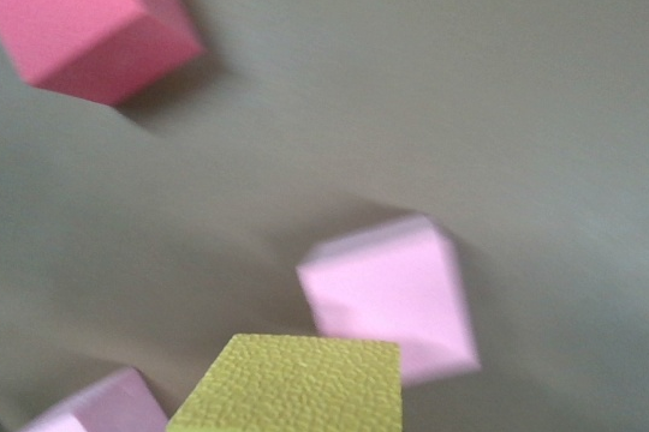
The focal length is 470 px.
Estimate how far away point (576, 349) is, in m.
0.258
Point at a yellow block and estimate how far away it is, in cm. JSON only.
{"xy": [285, 401], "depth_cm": 12.7}
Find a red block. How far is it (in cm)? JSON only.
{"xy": [93, 40], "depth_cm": 18.6}
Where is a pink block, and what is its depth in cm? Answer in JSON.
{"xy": [388, 306], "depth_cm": 19.7}
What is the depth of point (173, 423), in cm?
11.6
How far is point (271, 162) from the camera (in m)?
0.248
